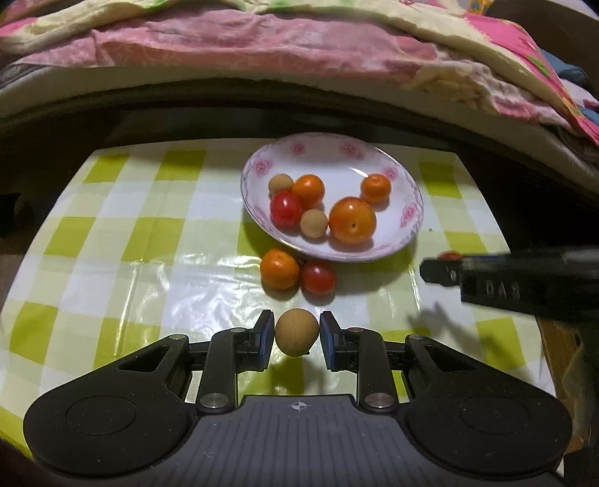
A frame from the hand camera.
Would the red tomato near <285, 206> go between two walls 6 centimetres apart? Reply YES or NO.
YES.
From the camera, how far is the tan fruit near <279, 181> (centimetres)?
27.0 centimetres, roughly.
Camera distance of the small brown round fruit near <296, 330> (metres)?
Somewhere near 0.141 metres.
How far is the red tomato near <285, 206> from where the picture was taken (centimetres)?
The camera is 24.8 centimetres from the red tomato near <285, 206>.
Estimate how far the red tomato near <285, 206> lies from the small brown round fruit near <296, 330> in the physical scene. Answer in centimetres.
The distance is about 13.4 centimetres.
